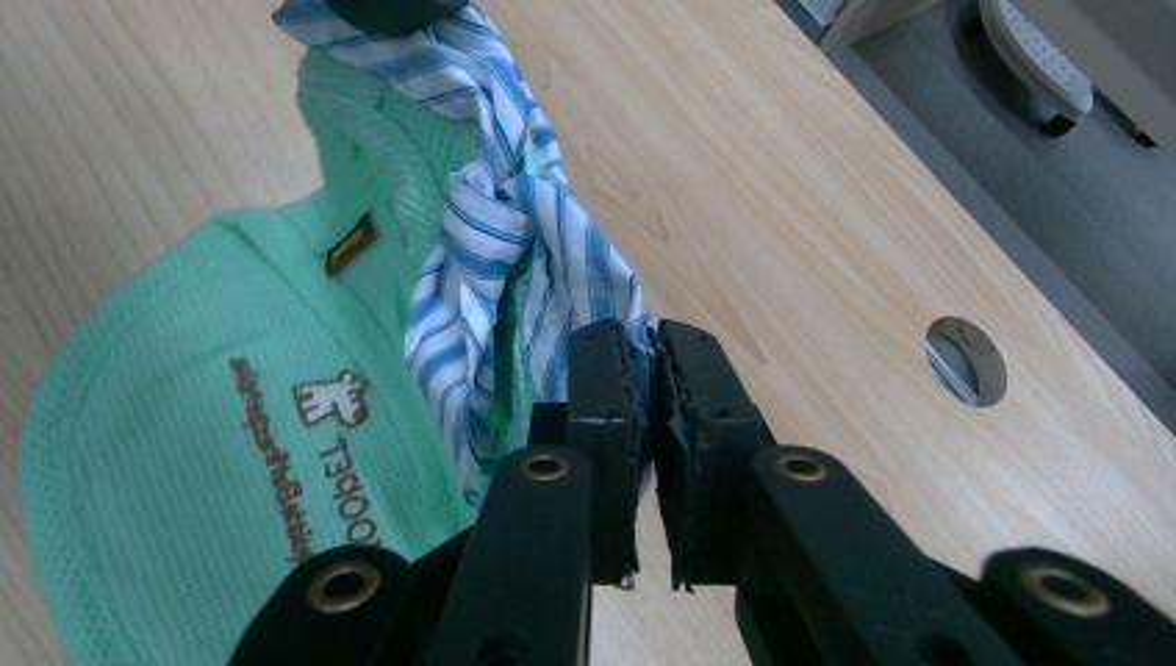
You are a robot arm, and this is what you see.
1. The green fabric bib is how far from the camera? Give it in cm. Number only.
20.0
